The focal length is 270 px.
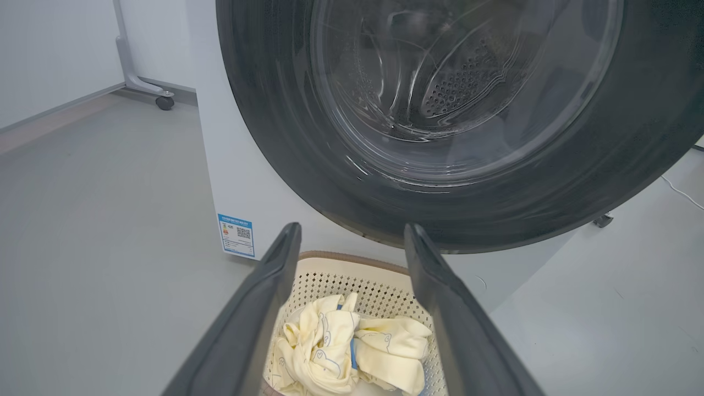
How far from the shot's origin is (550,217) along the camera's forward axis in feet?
1.11

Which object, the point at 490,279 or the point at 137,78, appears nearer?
the point at 490,279

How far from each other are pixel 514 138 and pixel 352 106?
0.21m

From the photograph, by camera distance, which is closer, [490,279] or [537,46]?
[537,46]

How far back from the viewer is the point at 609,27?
24.6 cm

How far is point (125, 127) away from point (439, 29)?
102.2 centimetres

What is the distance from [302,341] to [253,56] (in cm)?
38.8

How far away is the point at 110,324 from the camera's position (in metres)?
0.43

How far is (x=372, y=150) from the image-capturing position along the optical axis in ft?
1.25

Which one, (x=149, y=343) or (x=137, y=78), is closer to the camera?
(x=149, y=343)

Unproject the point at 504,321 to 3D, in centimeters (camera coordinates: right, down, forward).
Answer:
(33.1, 27.6, 57.8)

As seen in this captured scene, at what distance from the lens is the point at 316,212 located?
0.44 m

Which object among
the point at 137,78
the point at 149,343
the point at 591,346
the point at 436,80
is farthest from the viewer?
the point at 137,78

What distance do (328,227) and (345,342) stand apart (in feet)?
0.57

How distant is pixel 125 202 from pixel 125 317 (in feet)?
1.02

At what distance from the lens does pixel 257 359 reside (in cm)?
6.5

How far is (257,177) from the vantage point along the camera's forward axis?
41.4 centimetres

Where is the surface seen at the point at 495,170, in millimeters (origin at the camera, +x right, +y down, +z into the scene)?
(186, -30, 347)

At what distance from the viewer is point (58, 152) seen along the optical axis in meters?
0.72

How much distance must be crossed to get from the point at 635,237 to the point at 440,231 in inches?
42.97

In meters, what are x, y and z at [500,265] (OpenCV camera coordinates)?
(0.258, 0.124, 0.464)

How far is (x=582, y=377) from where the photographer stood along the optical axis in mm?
511

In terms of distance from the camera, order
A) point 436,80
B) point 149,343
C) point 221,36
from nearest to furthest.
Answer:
point 221,36, point 436,80, point 149,343
